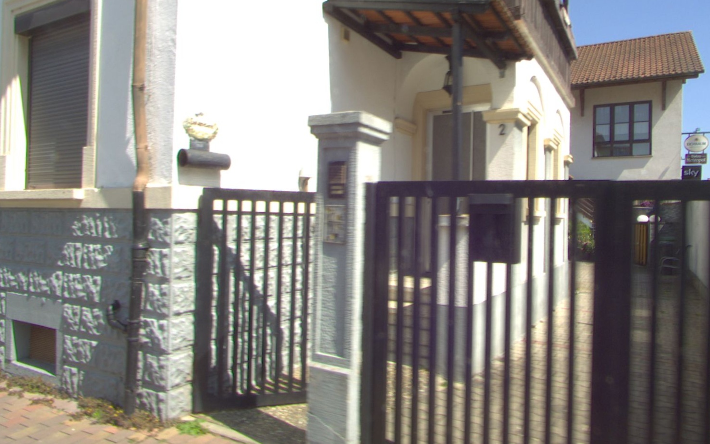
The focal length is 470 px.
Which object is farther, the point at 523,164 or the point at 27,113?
the point at 523,164

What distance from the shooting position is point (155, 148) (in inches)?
136

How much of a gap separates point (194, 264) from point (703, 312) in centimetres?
851

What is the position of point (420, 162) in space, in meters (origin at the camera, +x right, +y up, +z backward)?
(0.92, 0.80, -6.50)

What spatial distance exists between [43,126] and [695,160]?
20851 mm

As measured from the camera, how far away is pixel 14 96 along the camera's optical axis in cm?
454

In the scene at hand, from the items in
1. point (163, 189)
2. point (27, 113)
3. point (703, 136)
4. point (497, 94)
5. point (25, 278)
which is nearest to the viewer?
point (163, 189)

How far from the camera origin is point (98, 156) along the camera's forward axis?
12.4 ft

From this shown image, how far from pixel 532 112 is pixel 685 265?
4772 millimetres

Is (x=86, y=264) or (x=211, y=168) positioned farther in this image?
(x=86, y=264)

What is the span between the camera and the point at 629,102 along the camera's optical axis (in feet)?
61.3

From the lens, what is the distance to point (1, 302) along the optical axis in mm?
4486

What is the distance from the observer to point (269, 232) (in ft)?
13.1

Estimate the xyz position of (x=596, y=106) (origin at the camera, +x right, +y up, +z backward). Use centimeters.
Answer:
(1041, 477, -1945)

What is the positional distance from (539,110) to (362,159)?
190 inches

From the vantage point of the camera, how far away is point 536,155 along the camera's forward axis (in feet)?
21.9

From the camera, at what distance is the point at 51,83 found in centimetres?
440

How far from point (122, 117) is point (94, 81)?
42 cm

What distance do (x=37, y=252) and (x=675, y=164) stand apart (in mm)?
20747

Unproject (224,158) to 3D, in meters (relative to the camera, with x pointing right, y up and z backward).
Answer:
(-0.96, 0.45, -3.57)

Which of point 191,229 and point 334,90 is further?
point 334,90

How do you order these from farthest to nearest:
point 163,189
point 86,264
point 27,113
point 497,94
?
1. point 497,94
2. point 27,113
3. point 86,264
4. point 163,189

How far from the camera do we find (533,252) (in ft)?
7.01
